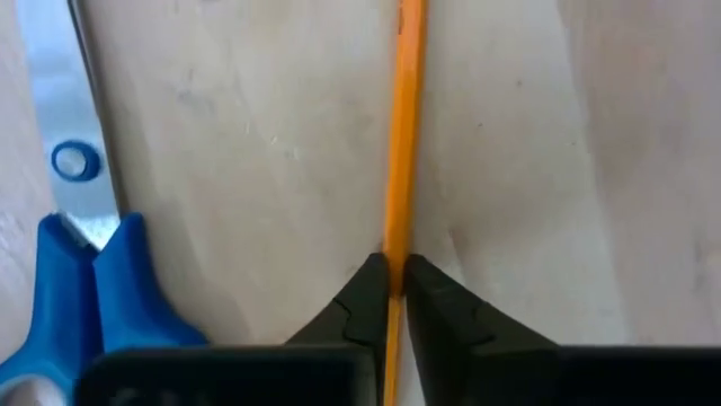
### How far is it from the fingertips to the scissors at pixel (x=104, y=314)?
84 millimeters

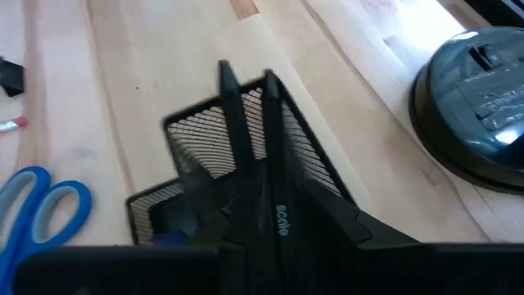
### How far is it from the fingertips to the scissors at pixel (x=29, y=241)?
194 millimeters

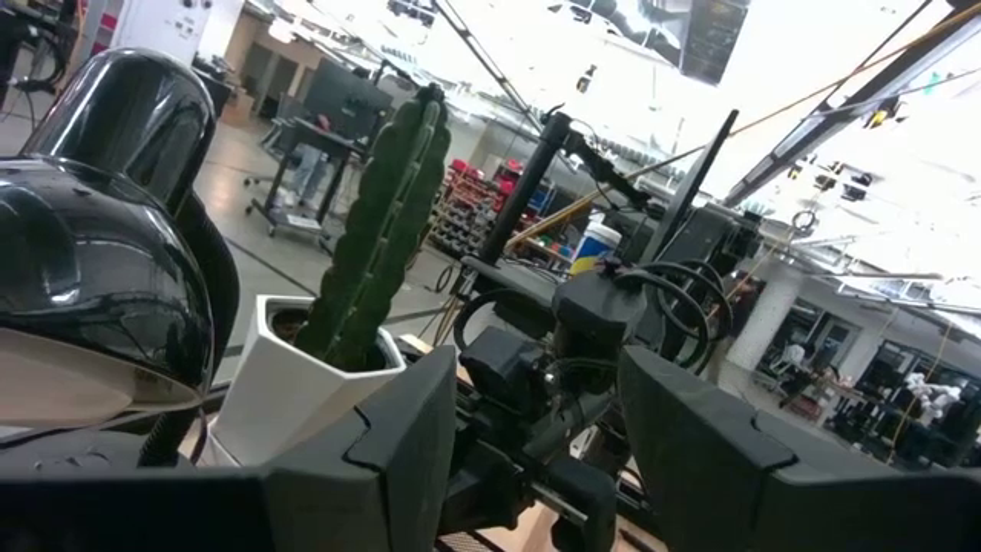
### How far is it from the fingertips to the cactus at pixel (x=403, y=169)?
306 millimeters

